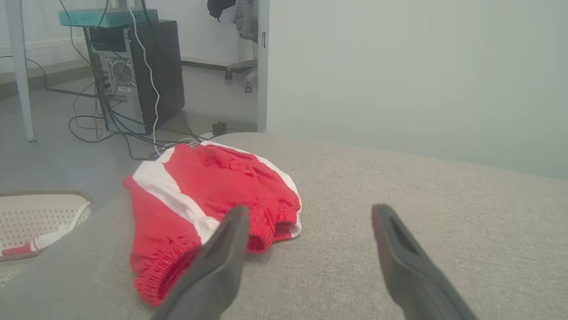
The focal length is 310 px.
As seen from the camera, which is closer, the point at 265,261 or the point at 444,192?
the point at 265,261

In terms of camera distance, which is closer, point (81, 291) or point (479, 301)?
point (479, 301)

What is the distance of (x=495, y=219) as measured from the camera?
12.59 inches

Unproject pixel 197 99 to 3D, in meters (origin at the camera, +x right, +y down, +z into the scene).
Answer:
(-0.562, -0.395, 2.139)

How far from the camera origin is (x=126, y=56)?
4.260 ft

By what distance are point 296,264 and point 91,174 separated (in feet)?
3.98

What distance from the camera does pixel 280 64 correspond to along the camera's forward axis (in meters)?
0.87

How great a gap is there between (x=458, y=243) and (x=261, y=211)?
0.20 meters

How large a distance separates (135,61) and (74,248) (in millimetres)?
1182

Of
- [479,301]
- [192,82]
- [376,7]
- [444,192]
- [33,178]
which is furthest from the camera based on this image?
[192,82]

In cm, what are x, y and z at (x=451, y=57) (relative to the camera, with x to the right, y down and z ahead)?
(39.4, -24.3, 70.4)

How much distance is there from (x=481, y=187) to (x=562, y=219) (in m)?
0.10

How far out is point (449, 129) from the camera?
2.503ft

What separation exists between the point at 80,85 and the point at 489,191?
2.38m

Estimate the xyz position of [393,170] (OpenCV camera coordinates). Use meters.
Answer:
(0.159, 0.015, 0.433)

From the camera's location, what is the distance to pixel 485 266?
257 millimetres

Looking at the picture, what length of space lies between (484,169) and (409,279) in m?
0.47

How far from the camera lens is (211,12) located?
2.68 meters

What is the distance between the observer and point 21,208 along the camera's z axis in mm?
749

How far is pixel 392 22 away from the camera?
0.72m

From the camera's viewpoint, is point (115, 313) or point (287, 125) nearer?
point (115, 313)

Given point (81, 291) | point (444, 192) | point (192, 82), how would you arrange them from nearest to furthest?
point (81, 291) < point (444, 192) < point (192, 82)

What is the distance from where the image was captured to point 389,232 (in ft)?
0.28
